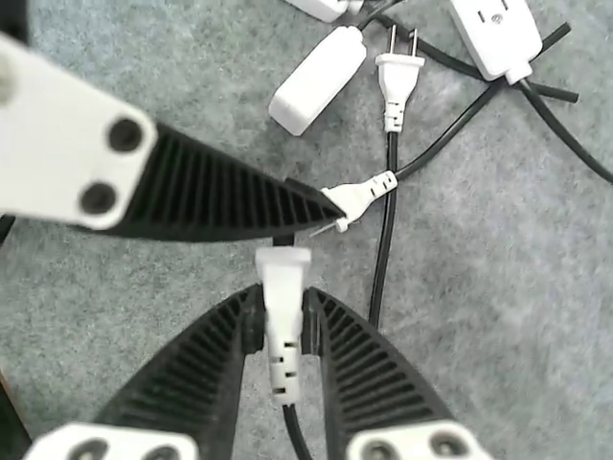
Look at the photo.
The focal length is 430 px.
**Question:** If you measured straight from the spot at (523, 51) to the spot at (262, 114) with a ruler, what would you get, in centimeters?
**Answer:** Around 13.6 cm

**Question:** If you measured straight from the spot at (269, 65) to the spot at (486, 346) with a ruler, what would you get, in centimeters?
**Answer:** Around 19.3 cm

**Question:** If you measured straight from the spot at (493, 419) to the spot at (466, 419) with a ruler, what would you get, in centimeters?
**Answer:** Around 1.7 cm

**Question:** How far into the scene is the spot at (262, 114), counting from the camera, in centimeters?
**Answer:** Around 22.1 cm

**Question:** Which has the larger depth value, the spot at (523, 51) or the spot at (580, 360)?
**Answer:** The spot at (580, 360)

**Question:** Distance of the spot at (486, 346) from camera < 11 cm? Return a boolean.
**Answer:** False

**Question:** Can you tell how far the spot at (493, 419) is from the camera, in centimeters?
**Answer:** Around 24.7 cm

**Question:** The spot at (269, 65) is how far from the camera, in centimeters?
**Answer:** Around 22.2 cm

